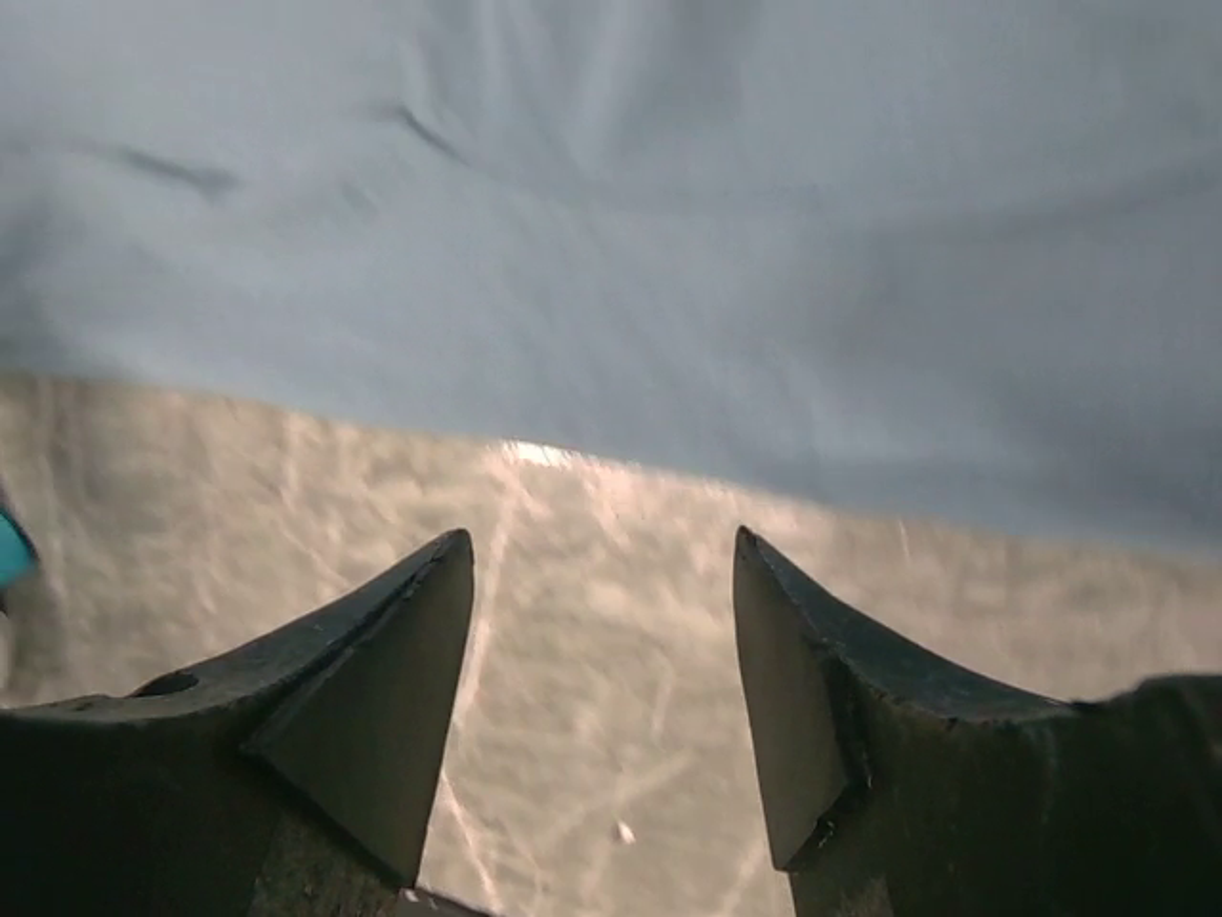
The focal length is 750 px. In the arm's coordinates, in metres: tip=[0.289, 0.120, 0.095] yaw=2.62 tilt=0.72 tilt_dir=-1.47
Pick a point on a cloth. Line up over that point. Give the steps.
Cloth: pixel (881, 256)
Where the gripper would land: (741, 438)
Offset right in the image: about 0.035 m
Offset up in the image: about 0.052 m
Image right, in the arm's axes = (cos(yaw), sin(yaw)) = (cos(2.62), sin(2.62)) = (-0.867, 0.498)
Image up, in the arm's axes = (-sin(yaw), cos(yaw)) = (-0.498, -0.867)
Move = offset right * image right + offset up * image up = 0.035 * (-0.867, 0.498) + 0.052 * (-0.498, -0.867) = (-0.056, -0.028) m
New position = tip + move = (0.289, 0.120) + (-0.056, -0.028) = (0.233, 0.092) m
Distance to move = sqrt((-0.056)^2 + (-0.028)^2) = 0.063 m
Lined up before the move (within 0.02 m)? 0.063 >= 0.02, so no
